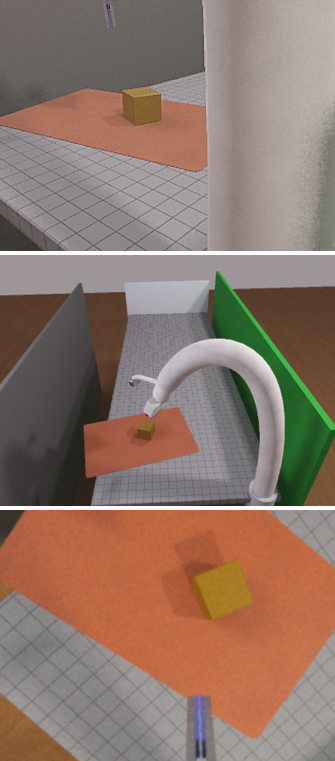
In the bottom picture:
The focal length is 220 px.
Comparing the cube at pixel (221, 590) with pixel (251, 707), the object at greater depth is pixel (251, 707).
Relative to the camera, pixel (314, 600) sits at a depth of 29.4 cm.
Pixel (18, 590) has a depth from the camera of 30.8 cm.
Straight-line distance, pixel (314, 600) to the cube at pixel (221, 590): 16.2 cm.
